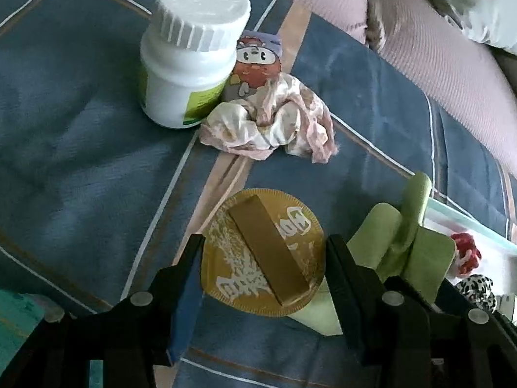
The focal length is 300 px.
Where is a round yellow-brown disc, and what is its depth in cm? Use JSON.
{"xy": [233, 278], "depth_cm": 10.6}
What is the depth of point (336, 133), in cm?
25.5
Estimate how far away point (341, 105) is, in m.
0.270
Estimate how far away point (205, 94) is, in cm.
17.2
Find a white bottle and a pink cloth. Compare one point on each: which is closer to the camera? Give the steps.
White bottle: pixel (200, 15), depth ≈ 12.7 cm
Pink cloth: pixel (284, 114), depth ≈ 19.4 cm
Comparison: 12.7 < 19.4
Closer to the camera: white bottle
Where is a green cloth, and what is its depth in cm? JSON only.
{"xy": [391, 242], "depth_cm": 21.2}
